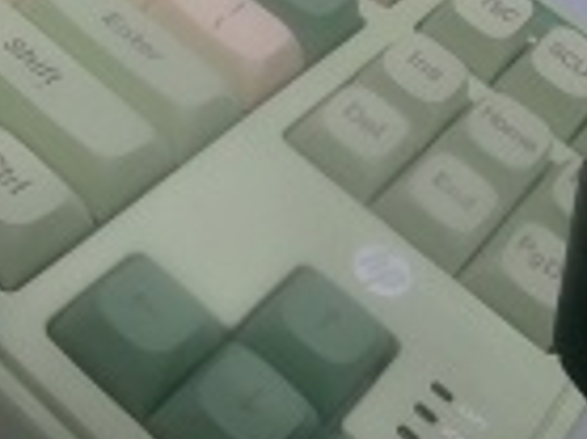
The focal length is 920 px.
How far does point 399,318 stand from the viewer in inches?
5.82

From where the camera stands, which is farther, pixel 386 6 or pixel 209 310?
pixel 386 6

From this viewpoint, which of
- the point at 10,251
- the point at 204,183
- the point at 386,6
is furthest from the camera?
the point at 386,6

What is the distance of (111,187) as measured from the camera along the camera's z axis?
14.0 centimetres

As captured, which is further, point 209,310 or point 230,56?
point 230,56

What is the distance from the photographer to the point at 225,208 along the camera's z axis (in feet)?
0.489

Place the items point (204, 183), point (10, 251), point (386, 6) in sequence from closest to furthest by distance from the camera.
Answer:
point (10, 251) → point (204, 183) → point (386, 6)

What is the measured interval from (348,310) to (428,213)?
0.088 ft

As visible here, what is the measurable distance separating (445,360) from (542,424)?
1.7 centimetres

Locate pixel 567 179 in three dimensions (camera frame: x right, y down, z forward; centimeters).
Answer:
(4.8, -0.7, 16.8)

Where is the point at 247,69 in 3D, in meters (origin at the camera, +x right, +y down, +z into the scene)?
(-0.009, -0.027, 0.162)

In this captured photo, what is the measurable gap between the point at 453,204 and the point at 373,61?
0.035m

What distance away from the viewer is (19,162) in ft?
0.437

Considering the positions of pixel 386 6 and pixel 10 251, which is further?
pixel 386 6

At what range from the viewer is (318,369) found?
132mm

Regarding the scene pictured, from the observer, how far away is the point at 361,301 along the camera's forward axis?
147 millimetres

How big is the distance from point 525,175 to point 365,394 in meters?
0.054

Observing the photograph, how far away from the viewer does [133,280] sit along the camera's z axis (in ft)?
0.425

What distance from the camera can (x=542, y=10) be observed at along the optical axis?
0.690 feet

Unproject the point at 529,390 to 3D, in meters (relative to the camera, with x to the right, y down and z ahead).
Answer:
(0.036, 0.027, 0.148)

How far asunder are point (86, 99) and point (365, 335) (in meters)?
0.057

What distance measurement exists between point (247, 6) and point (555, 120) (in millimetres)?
65

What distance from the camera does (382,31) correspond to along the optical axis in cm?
18.7
